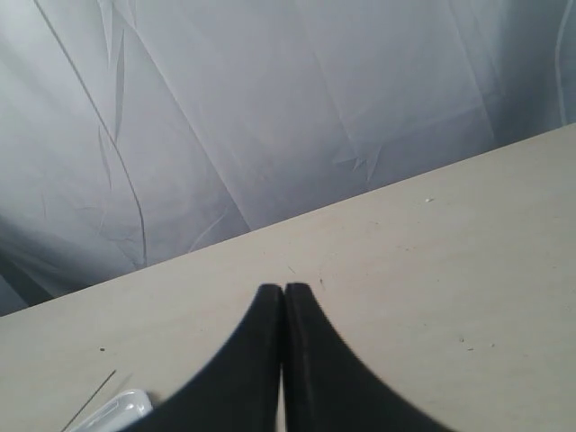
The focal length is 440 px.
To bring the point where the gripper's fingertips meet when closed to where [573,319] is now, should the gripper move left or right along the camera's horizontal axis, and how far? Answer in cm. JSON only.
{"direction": "right", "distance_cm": 23.7}

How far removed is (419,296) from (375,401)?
0.42 metres

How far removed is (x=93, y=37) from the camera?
2.327 feet

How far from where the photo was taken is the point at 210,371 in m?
0.08

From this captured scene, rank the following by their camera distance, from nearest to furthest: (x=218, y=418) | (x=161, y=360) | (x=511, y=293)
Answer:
(x=218, y=418), (x=511, y=293), (x=161, y=360)

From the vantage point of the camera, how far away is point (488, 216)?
0.52 m

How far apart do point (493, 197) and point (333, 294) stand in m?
0.23

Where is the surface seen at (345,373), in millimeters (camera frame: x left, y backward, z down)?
(-10, -75, 30)

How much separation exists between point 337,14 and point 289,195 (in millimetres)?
331

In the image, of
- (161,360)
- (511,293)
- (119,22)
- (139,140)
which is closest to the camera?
(511,293)

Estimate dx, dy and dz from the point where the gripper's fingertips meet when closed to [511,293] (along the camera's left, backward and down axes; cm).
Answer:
(-21.0, -29.6, 5.8)

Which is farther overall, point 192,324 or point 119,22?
point 119,22

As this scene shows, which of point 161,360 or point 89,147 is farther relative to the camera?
point 89,147

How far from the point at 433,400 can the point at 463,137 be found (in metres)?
0.53

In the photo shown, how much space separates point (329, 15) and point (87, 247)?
674 millimetres

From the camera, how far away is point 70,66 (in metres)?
0.74

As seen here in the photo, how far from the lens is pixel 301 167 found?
32.23 inches

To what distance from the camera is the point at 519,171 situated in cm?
57.8

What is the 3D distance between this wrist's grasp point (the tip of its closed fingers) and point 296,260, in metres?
0.48

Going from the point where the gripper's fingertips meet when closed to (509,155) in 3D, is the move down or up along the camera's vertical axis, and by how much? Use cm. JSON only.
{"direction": "up", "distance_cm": 9.0}

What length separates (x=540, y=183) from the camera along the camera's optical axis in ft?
1.77

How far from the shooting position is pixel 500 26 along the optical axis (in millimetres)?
686

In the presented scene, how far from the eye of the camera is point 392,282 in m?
0.49

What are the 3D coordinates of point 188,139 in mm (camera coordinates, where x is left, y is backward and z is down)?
(176, -799, -105)

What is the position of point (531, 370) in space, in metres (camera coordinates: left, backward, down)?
(-0.189, -0.346, 0.134)

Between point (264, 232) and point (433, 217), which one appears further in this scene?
point (264, 232)

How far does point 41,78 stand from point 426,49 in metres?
0.63
